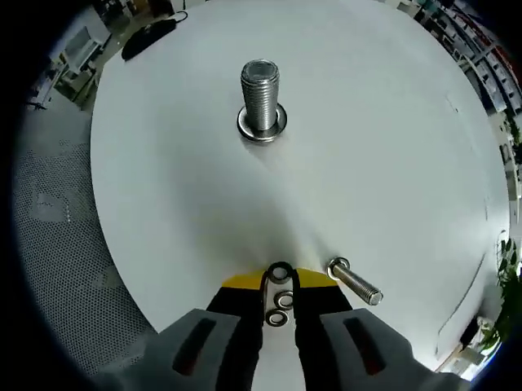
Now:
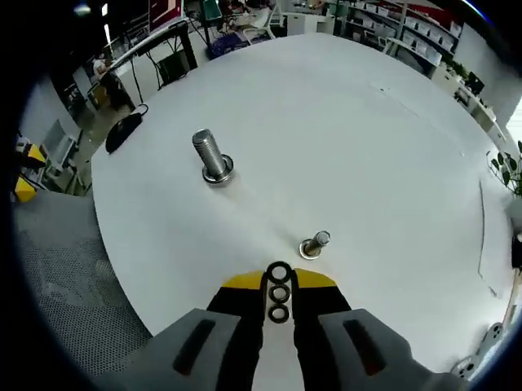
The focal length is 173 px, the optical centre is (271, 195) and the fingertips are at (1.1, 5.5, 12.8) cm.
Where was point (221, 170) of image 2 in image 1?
[267, 126]
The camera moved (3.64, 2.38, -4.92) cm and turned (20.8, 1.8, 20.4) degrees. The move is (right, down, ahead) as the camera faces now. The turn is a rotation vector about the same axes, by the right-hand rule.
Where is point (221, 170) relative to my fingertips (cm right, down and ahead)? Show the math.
Same point in image 1: (267, 126)
Lens distortion: small
With the camera's turn undone = (267, 126) rotated by (-20.8, -1.8, -20.4) degrees = (251, 197)
Disparity in x = 251 - 221 = 30 px
Pixels from centre = 251 - 271 = -20 px
Depth = (focal length × move right - pixels from centre × move ahead) / disparity = (173 × 3.64 - (-20) × (-4.92)) / 30 = (629.72 - 98.4) / 30 = 531.32 / 30 = 17.7 cm
Right of the camera ≈ -5.3 cm
Down from the camera ≈ -2.6 cm
Offset = (right, down, depth) - fingertips = (-5.3, -2.6, 17.7) - (1.1, 5.5, 12.8) = (-6.4, -8.1, 4.9) cm
Is that point where the fingertips would close? no
